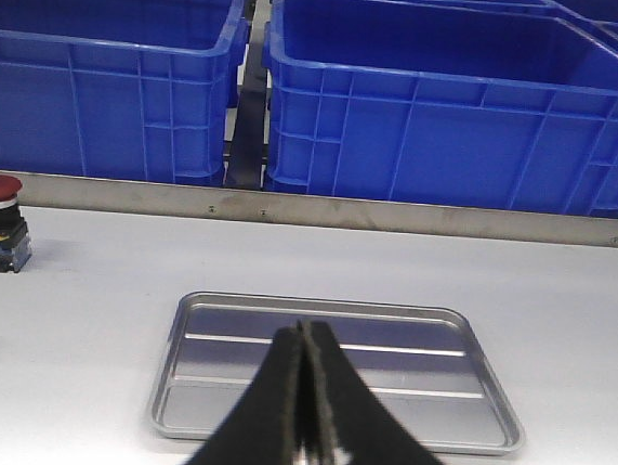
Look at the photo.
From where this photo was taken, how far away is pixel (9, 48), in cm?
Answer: roughly 48.4 cm
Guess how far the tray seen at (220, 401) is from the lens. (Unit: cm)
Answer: roughly 34.9 cm
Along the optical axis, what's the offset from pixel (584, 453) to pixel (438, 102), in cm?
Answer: roughly 17.9 cm
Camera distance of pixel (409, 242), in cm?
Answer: roughly 58.2 cm
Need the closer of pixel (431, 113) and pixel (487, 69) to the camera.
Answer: pixel (431, 113)
